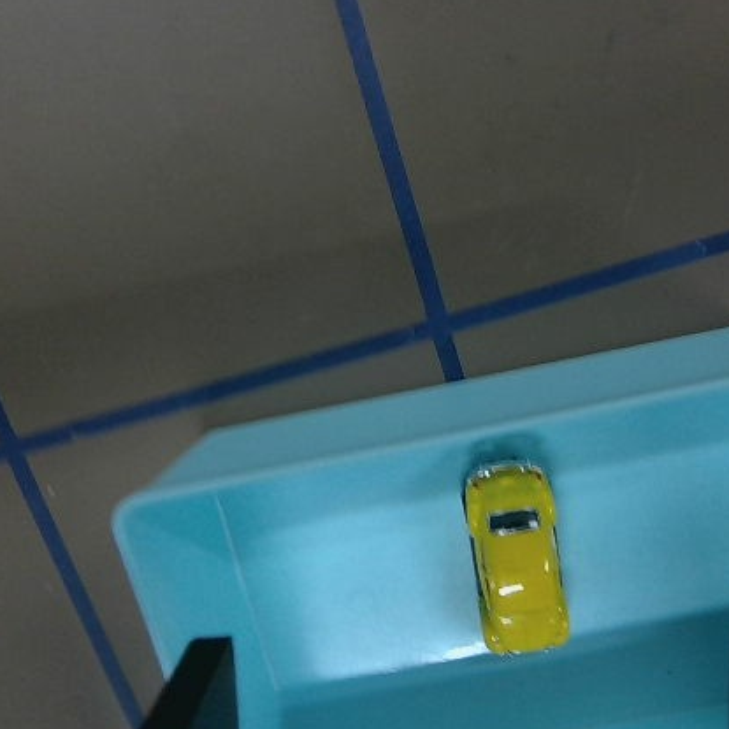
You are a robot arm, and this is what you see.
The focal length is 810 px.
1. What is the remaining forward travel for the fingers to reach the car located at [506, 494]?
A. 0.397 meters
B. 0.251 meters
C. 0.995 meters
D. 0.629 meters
B.
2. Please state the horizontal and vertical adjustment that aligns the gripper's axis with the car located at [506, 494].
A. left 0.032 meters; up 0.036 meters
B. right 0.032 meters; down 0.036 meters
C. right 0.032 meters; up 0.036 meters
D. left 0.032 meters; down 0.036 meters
B.
